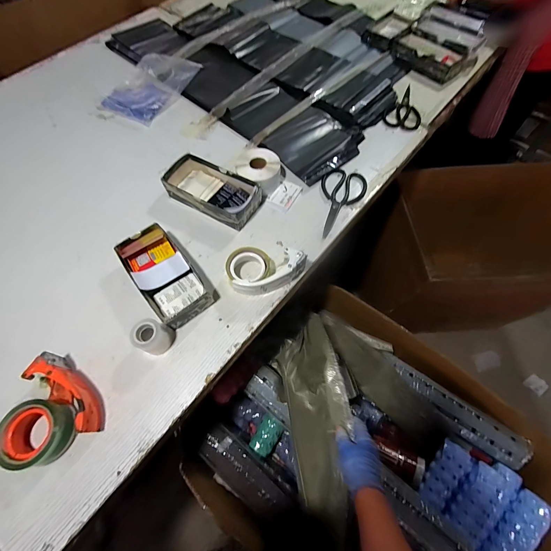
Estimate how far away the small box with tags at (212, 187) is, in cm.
68.3
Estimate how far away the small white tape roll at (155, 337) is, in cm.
52.1
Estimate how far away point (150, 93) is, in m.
0.877
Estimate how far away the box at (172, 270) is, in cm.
58.7
